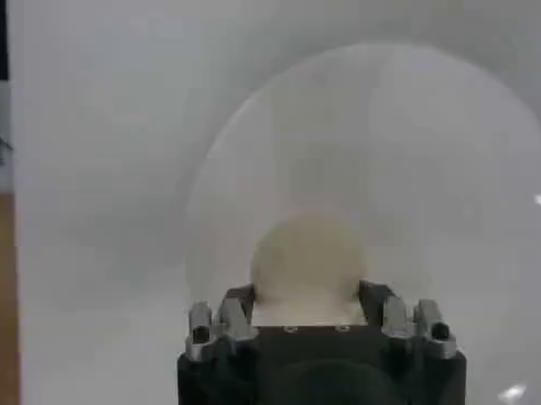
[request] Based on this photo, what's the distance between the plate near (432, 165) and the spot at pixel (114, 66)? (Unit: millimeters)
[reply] ~258mm
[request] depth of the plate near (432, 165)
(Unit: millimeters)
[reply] 293mm or so.
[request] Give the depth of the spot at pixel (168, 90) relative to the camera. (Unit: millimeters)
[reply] I'd say 280mm.
